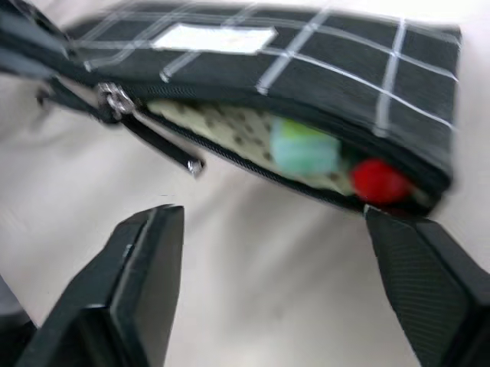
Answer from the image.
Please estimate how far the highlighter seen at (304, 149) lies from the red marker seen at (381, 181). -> 1.1 inches
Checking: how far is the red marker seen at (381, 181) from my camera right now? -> 3.6 inches
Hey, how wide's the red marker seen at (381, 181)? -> 0.5 inches
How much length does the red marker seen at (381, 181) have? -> 0.7 inches
